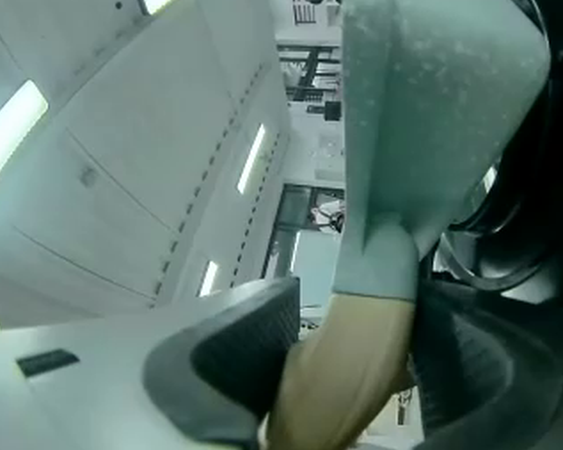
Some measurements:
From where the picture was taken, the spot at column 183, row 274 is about 118.9 in away.
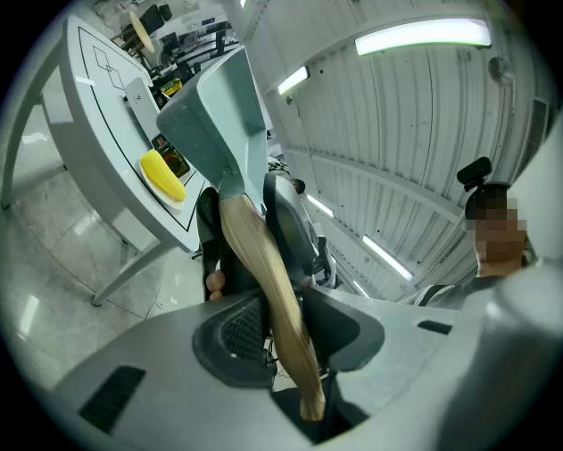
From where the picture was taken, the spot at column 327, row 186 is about 132.8 in away.
